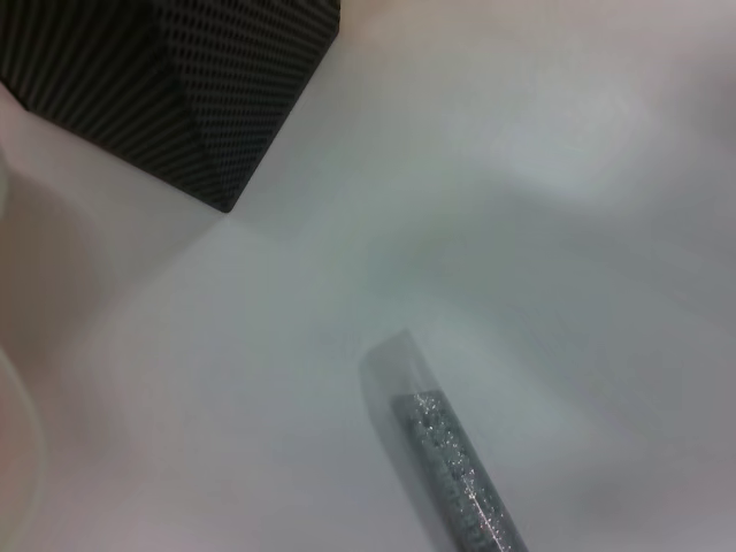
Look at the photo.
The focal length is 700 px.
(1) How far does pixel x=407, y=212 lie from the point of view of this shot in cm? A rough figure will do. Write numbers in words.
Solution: twenty-one centimetres
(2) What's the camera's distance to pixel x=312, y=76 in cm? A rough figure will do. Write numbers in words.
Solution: twenty-two centimetres
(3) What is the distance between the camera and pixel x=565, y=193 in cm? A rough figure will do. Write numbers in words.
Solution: twenty-two centimetres
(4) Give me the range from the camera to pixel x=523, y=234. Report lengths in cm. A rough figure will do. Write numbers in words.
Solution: twenty-one centimetres
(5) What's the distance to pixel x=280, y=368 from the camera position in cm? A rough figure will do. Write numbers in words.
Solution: twenty centimetres
